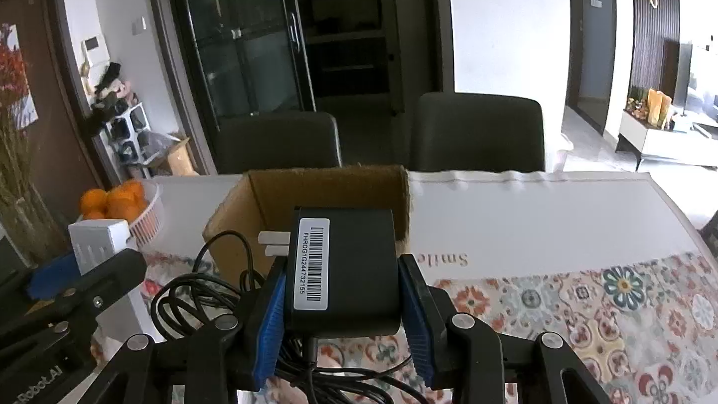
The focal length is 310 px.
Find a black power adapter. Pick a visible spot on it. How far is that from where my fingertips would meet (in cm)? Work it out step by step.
Where the fingertips would meet: pixel (345, 269), depth ≈ 12.9 cm
Black power adapter: pixel (342, 274), depth ≈ 10.8 cm
Ahead = object depth − fingertip depth = 10.8 − 12.9 = -2.1 cm
Right of the fingertips ≈ -0.1 cm
Down from the fingertips ≈ -0.4 cm
Distance = √(ahead² + right² + down²) = √((-2.1)² + (-0.1)² + (-0.4)²) = 2.1 cm
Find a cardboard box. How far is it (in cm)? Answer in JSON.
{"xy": [262, 200], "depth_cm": 46.5}
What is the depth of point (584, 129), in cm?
231.5
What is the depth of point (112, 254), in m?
0.119
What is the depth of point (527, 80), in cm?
121.8
